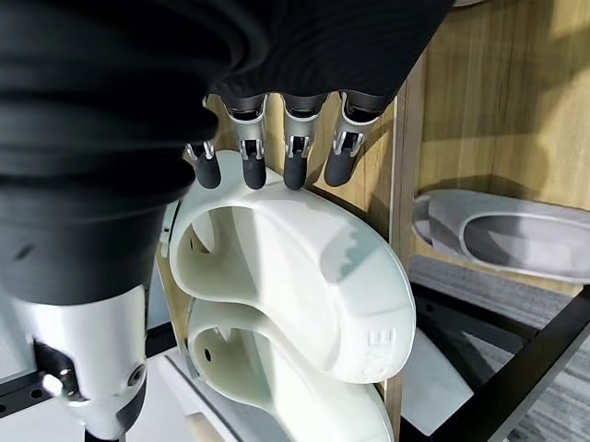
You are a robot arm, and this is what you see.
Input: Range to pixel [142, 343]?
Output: The camera is 7.9 centimeters from pixel [142, 343].
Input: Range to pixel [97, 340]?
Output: The camera is 6.5 centimeters from pixel [97, 340].
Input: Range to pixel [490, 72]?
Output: The camera is 38.2 centimeters from pixel [490, 72].
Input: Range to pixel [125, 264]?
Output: The camera is 6.1 centimeters from pixel [125, 264].
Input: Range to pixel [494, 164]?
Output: The camera is 40.1 centimeters from pixel [494, 164].
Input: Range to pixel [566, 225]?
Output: The camera is 35.1 centimeters from pixel [566, 225].
